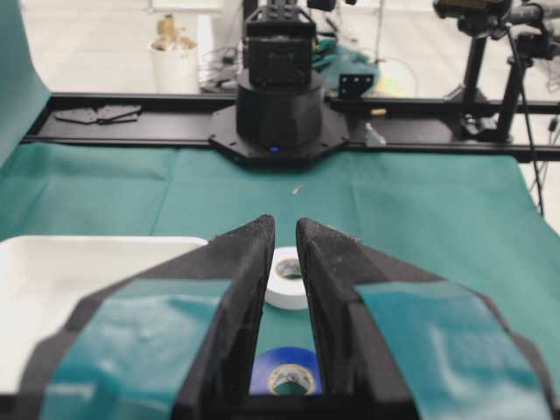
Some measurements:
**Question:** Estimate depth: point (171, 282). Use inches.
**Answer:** Approximately 4.2 inches

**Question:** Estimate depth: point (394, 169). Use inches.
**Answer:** Approximately 31.1 inches

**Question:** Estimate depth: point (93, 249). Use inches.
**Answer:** Approximately 22.1 inches

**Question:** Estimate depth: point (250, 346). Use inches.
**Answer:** Approximately 5.5 inches

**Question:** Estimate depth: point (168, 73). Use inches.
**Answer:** Approximately 60.3 inches

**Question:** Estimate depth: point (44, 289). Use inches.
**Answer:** Approximately 21.7 inches

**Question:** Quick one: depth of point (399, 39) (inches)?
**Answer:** Approximately 143.8 inches

